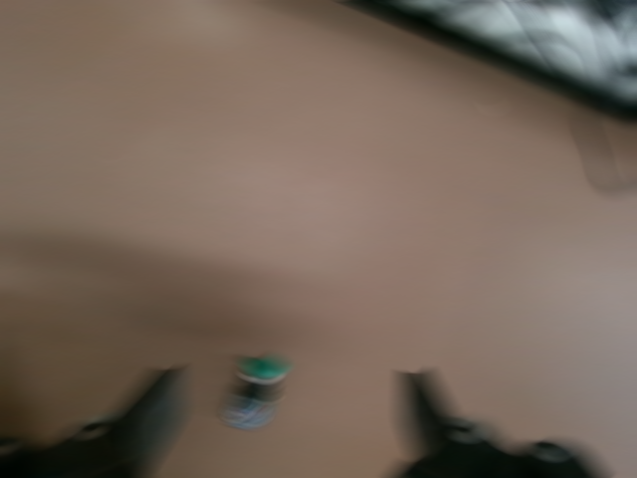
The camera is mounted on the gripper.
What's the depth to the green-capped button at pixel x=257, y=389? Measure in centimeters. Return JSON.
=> {"result_cm": 45.7}
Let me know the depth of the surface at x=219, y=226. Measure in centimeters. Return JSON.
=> {"result_cm": 46.2}
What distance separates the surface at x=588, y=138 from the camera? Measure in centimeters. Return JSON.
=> {"result_cm": 54.8}
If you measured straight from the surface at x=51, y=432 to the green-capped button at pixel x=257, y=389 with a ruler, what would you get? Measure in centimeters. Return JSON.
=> {"result_cm": 23.9}
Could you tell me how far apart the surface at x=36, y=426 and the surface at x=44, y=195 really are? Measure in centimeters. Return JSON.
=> {"result_cm": 26.3}
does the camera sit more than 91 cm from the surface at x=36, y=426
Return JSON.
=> {"result": false}
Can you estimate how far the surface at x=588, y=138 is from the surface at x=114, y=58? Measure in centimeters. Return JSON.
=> {"result_cm": 63.1}
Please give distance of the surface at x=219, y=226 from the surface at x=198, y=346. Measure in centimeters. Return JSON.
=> {"result_cm": 14.7}
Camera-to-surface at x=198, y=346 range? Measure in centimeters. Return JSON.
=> {"result_cm": 46.4}
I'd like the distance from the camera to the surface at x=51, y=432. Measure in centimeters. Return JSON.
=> {"result_cm": 43.9}
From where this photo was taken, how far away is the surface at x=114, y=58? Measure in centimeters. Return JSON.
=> {"result_cm": 43.2}
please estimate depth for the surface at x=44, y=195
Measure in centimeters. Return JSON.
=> {"result_cm": 42.6}
